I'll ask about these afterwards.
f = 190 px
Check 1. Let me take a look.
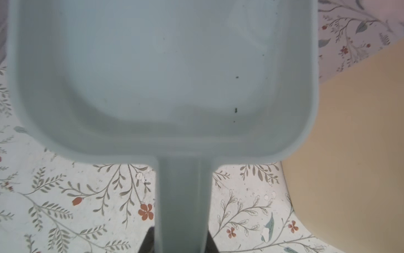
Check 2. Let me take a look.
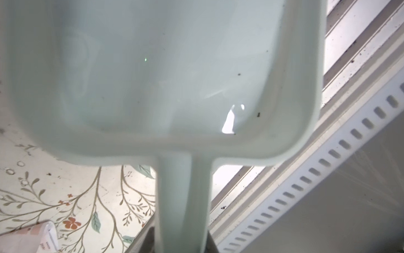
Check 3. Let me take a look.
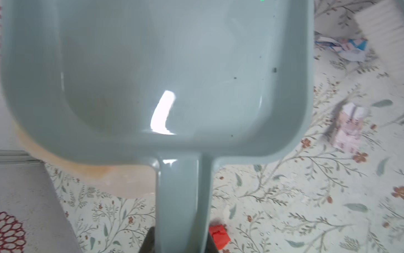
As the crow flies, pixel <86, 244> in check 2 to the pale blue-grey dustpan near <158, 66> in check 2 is 7.6 inches.
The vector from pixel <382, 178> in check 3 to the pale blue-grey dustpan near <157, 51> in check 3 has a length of 15.3 inches.
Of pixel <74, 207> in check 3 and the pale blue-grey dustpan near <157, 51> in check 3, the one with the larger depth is pixel <74, 207> in check 3.
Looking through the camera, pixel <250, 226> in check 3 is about 14.4 inches away.
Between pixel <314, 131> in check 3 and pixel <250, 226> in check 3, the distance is 7.8 inches.
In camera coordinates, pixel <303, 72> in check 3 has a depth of 3.8 inches.
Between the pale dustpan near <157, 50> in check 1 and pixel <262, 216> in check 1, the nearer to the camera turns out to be the pale dustpan near <157, 50> in check 1.
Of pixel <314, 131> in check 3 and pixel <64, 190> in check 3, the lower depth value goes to pixel <314, 131> in check 3.
